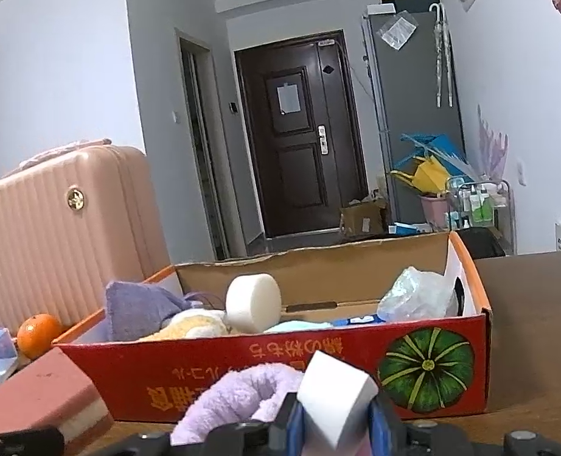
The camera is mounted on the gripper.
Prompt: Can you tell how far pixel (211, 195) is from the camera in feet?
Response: 13

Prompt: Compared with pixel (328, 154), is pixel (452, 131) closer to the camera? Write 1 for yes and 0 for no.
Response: 1

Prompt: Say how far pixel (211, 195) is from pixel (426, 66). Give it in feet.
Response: 7

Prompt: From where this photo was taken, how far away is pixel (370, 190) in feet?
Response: 16

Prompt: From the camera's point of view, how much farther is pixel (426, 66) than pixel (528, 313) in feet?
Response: 8

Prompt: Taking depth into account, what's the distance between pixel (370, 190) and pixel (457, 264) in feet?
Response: 15

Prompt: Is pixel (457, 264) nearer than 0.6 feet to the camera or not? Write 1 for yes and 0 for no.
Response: 0

